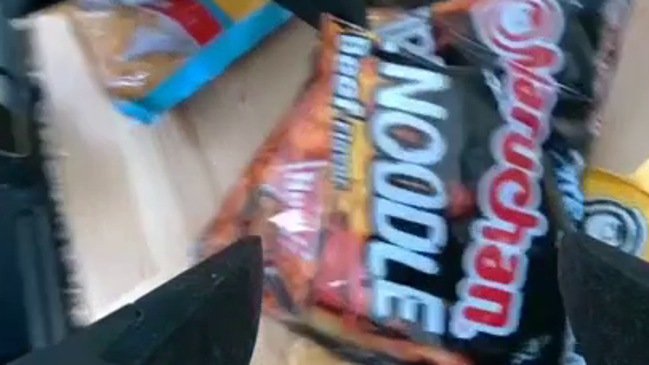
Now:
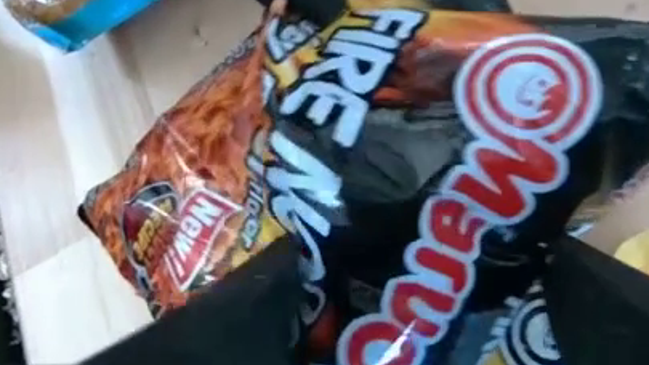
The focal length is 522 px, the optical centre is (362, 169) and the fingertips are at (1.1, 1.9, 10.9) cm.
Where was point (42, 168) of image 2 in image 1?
[118, 231]
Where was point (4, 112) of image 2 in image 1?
[86, 186]
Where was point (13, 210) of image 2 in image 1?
[92, 266]
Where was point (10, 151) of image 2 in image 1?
[90, 218]
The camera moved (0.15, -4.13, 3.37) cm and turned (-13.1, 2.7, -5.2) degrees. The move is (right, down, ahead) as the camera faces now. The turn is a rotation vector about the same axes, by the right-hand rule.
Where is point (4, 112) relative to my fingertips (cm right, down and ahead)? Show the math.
In image 1: (86, 186)
Lens distortion: small
Without the rotation = (86, 186) rotated by (13.1, -2.7, 5.2) degrees = (51, 36)
Disparity in y = 36 − 112 = -76 px
Pixels from centre = 36 − 169 = -133 px
Depth = (focal length × move down − pixels from centre × move ahead) ÷ disparity = (522 × (-4.13) − (-133) × 3.37) ÷ (-76) = (-2155.86 − (-448.21)) ÷ (-76) = -1707.65 ÷ (-76) = 22.5 cm
Right of the camera ≈ -15.7 cm
Down from the camera ≈ -2.5 cm
From the fingertips = (right, down, depth) − fingertips = (-15.7, -2.5, 22.5) − (1.1, 1.9, 10.9) = (-16.8, -4.4, 11.6) cm
Between the fingers? no
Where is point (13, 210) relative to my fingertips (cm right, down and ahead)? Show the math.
In image 1: (92, 266)
Lens distortion: small
Without the rotation = (92, 266) rotated by (13.1, -2.7, 5.2) degrees = (61, 120)
Disparity in y = 120 − 210 = -90 px
Pixels from centre = 120 − 169 = -49 px
Depth = (focal length × move down − pixels from centre × move ahead) ÷ disparity = (522 × (-4.13) − (-49) × 3.37) ÷ (-90) = (-2155.86 − (-165.13)) ÷ (-90) = -1990.73 ÷ (-90) = 22.1 cm
Right of the camera ≈ -14.9 cm
Down from the camera ≈ 1.8 cm
From the fingertips = (right, down, depth) − fingertips = (-14.9, 1.8, 22.1) − (1.1, 1.9, 10.9) = (-16.0, -0.1, 11.2) cm
Between the fingers? no
